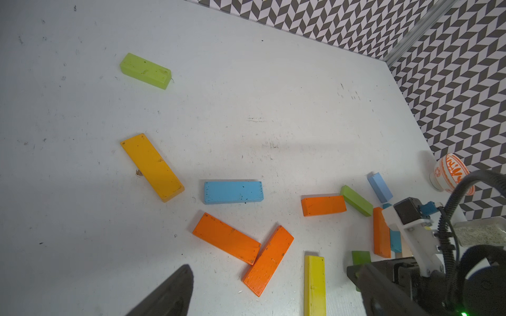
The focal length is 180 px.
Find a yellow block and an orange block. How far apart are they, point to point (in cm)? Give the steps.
Yellow block: at (162, 179), depth ≈ 23.5 cm
Orange block: at (211, 229), depth ≈ 23.5 cm
Gap in the image plane ≈ 9.1 cm
Depth gap = 23.5 - 23.5 = 0.0 cm
Total distance = √(gap in the image plane² + depth gap²) = √(9.1² + 0.0²) = 9.1 cm
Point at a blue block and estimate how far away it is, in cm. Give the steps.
Pixel: (222, 192)
Opposite edges: (204, 193), (262, 190)
Size in the image = √((262 - 204)² + (193 - 190)²) = 58 px
Real size ≈ 8.7 cm
Depth = focal length × real size / size in the image = 180 × 8.7 / 58 = 27.0 cm
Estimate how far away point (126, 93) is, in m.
0.270
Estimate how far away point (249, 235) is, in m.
0.263
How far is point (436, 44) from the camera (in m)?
0.606
